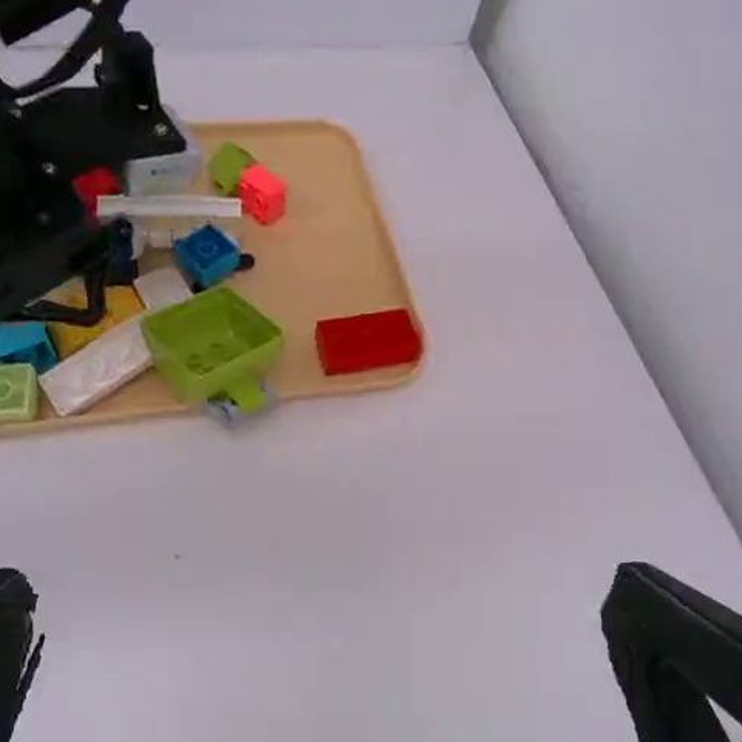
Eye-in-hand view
Q1. Not the length, the width: how wide is the red brick? A rough figure will do.
A1. 4 centimeters

Q2. What is the length of the red brick at its widest or tallest, whichever is longer? A rough figure will do.
A2. 7 centimeters

Q3. what is distance between the wooden tray at pixel (365, 215) and the red brick at pixel (368, 342)
A rough figure will do.
A3. 14 centimeters

